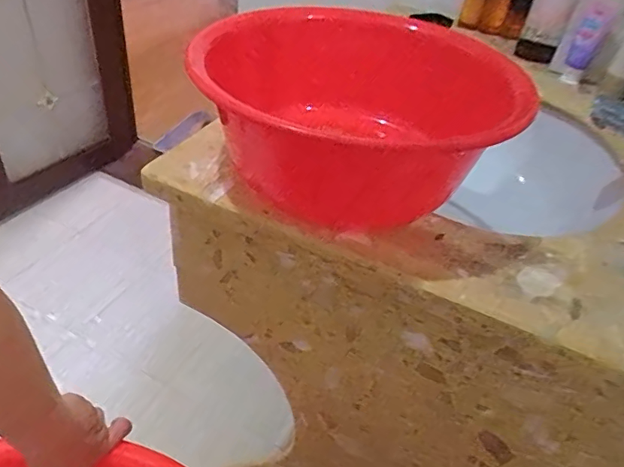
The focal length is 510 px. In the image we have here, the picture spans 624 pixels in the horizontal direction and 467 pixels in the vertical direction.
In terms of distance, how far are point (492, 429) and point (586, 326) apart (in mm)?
176

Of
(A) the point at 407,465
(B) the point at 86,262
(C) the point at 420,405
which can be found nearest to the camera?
(C) the point at 420,405

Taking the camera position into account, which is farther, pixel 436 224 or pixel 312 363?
pixel 312 363

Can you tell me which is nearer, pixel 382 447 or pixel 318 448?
pixel 382 447

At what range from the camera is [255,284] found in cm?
57.3

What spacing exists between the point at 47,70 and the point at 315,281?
58.35 inches

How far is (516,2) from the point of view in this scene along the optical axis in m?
1.02

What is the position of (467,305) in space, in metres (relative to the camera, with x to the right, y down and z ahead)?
(0.130, 0.061, 0.433)

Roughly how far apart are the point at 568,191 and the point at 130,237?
130.4cm

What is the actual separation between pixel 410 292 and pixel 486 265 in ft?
0.26

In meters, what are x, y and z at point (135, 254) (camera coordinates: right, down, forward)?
(-0.564, 0.069, 1.602)

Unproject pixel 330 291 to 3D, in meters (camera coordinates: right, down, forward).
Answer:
(0.019, 0.060, 0.521)

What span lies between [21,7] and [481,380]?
1640 millimetres

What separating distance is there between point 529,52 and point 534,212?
328 millimetres

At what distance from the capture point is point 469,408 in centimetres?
53.6

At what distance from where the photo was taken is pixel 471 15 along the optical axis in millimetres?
1143

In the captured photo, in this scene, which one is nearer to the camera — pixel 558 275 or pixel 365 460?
pixel 558 275

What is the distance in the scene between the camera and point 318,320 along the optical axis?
56.0cm

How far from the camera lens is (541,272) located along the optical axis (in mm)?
473

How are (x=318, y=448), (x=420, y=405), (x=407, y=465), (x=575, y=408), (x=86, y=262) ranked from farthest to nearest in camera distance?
1. (x=86, y=262)
2. (x=318, y=448)
3. (x=407, y=465)
4. (x=420, y=405)
5. (x=575, y=408)

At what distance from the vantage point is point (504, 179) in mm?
818

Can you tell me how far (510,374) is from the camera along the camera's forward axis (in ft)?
1.58

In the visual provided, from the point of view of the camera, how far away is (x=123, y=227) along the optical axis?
1.67 meters
